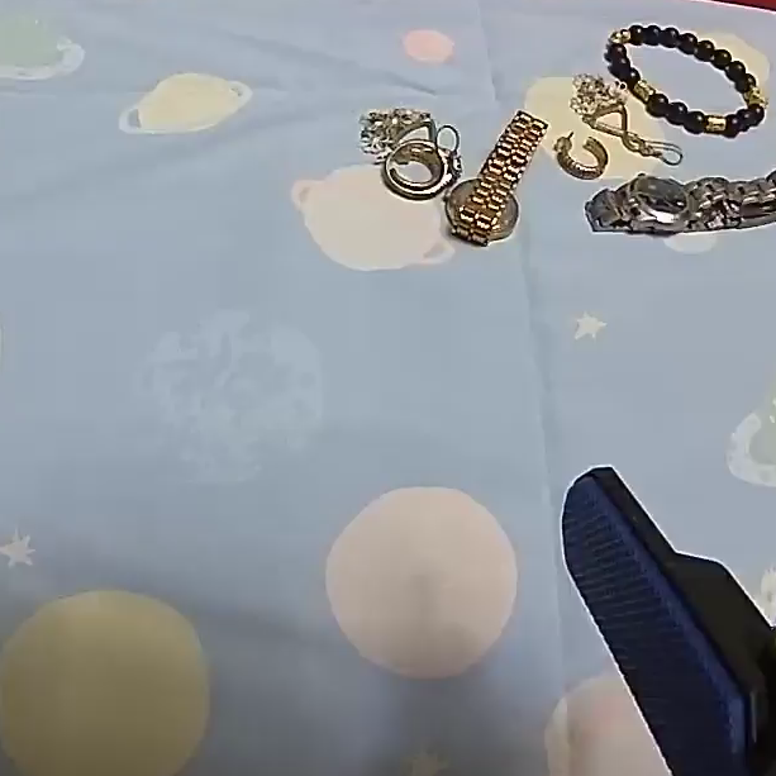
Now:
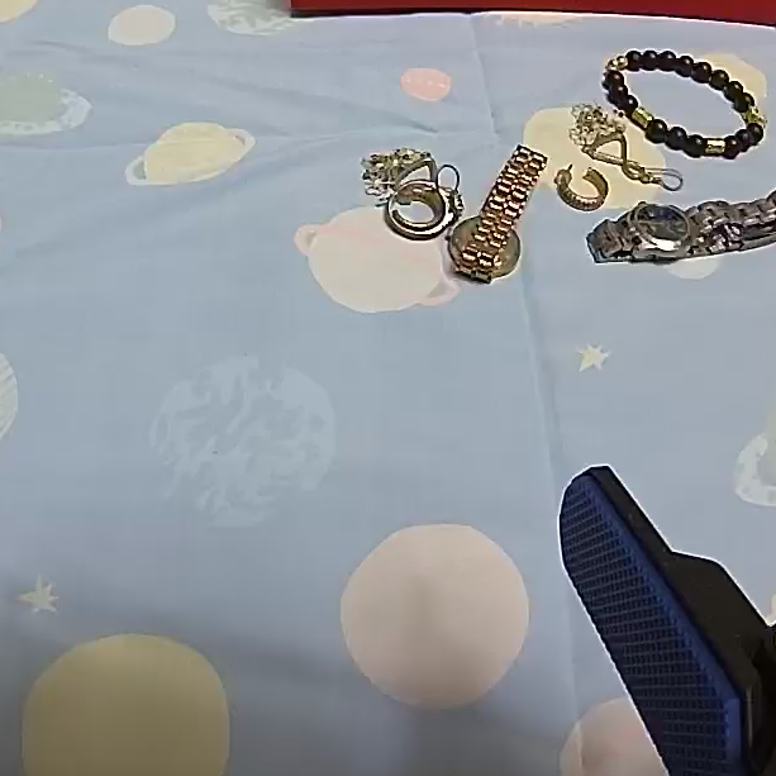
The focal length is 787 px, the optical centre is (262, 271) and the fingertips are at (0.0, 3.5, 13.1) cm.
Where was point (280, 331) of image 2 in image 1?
[271, 286]
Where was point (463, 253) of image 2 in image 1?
[461, 214]
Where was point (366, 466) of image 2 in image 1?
[356, 426]
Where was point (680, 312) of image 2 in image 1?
[677, 285]
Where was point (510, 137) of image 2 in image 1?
[511, 103]
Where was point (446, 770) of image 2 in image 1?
[429, 742]
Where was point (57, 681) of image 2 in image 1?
[33, 638]
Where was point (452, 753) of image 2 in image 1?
[437, 726]
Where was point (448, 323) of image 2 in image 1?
[443, 284]
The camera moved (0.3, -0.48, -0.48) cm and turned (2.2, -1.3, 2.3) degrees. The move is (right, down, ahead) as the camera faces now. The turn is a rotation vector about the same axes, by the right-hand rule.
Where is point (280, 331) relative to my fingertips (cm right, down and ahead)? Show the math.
Same point in image 1: (271, 286)
Lens distortion: small
Corrected for the turn = (271, 286) rotated by (-2.2, 1.3, -2.3) degrees = (290, 316)
Shift in y = 316 − 331 = -15 px
Pixels from centre = 316 − 271 = 45 px
Depth = (focal length × move down − pixels from centre × move ahead) ÷ shift = (787 × (-0.48) − 45 × (-0.48)) ÷ (-15) = (-377.76 − (-21.6)) ÷ (-15) = -356.16 ÷ (-15) = 23.7 cm
Right of the camera = (x − centre x) × depth ÷ focal length = (280 − 262) × 23.7 ÷ 787 = 0.5 cm
Down from the camera = (y − centre y) × depth ÷ focal length = (331 − 271) × 23.7 ÷ 787 = 1.8 cm
Offset = (right, down, depth) − fingertips = (0.5, 1.8, 23.7) − (0.0, 3.5, 13.1) = (0.5, -1.7, 10.6) cm
Would closing now pinch that exact spot? no
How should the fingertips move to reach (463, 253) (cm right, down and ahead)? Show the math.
Same point in image 1: (461, 214)
Lens distortion: small
Corrected for the turn = (461, 214) rotated by (-2.2, 1.3, -2.3) degrees = (478, 236)
Shift in y = 236 − 253 = -17 px
Pixels from centre = 236 − 271 = -35 px
Depth = (focal length × move down − pixels from centre × move ahead) ÷ shift = (787 × (-0.48) − (-35) × (-0.48)) ÷ (-17) = (-377.76 − 16.8) ÷ (-17) = -394.56 ÷ (-17) = 23.2 cm
Right of the camera ≈ 6.1 cm
Down from the camera ≈ -0.5 cm
Offset = (right, down, depth) − fingertips = (6.1, -0.5, 23.2) − (0.0, 3.5, 13.1) = (6.1, -4.0, 10.1) cm
Would closing now pinch that exact spot? no
